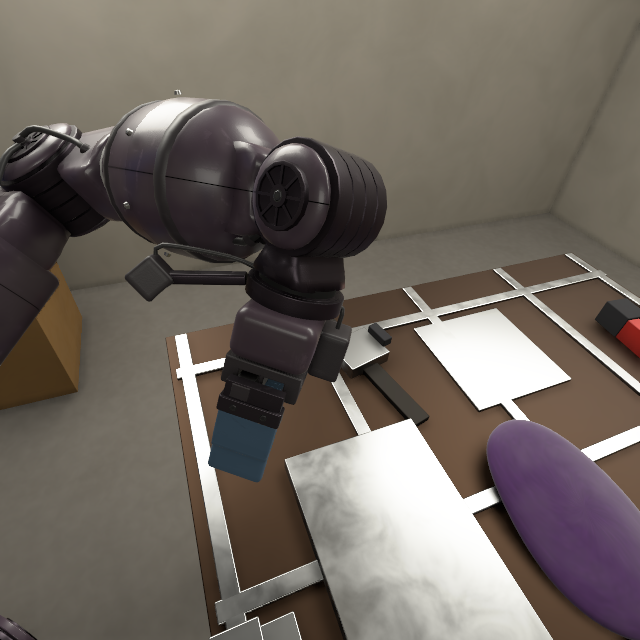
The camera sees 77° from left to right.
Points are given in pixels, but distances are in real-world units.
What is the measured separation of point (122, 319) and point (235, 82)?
50.03 inches

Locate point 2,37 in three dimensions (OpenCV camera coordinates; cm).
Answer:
(-116.5, -103.6, 146.6)

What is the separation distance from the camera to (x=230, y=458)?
269 mm

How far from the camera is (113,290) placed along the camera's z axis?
7.256 feet

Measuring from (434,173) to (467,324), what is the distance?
200.5 centimetres

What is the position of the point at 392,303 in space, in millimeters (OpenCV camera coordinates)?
(166, -38, 915)

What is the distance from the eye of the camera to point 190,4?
160.0 centimetres

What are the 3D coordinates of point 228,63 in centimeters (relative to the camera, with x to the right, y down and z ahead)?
(-40.7, -114.0, 177.6)

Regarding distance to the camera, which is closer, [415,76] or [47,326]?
[47,326]

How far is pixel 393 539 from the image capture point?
1.705ft

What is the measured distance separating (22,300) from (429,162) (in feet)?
8.292

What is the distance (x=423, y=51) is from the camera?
2.054 metres

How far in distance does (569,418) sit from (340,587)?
1.627ft

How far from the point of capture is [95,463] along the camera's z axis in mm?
1474

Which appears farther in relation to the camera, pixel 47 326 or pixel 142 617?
pixel 47 326

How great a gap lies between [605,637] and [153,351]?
1830mm

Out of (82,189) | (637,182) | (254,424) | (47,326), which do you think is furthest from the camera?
(637,182)

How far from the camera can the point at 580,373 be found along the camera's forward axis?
787mm

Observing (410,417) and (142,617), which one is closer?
(410,417)

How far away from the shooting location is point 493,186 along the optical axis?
2840 millimetres

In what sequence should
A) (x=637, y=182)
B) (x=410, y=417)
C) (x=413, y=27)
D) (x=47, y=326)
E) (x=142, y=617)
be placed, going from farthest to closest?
(x=637, y=182) > (x=413, y=27) > (x=47, y=326) > (x=142, y=617) > (x=410, y=417)

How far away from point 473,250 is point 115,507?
2.494m

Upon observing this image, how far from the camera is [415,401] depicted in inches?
28.09
